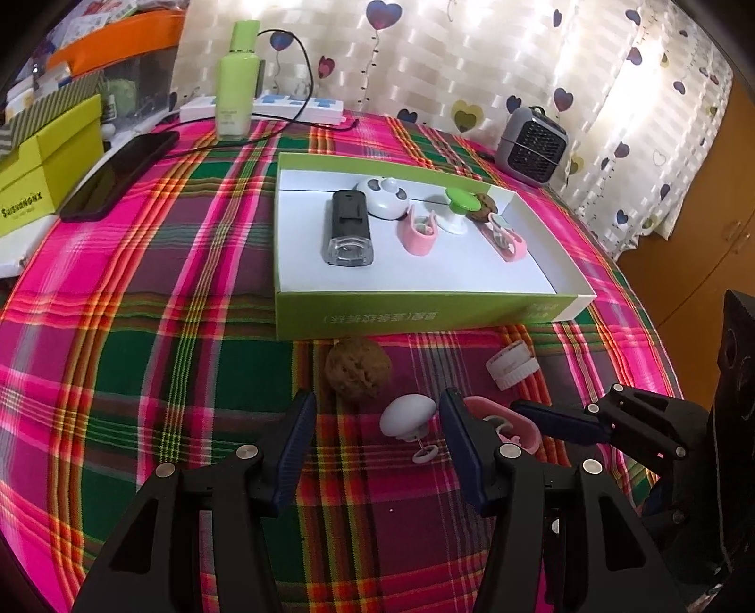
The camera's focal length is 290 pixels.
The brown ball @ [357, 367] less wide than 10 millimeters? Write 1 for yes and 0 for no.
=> 0
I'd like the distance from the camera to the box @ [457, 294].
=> 13.7 centimeters
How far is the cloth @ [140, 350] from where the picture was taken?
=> 11.2 centimeters
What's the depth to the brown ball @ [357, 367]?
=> 11.9 centimeters
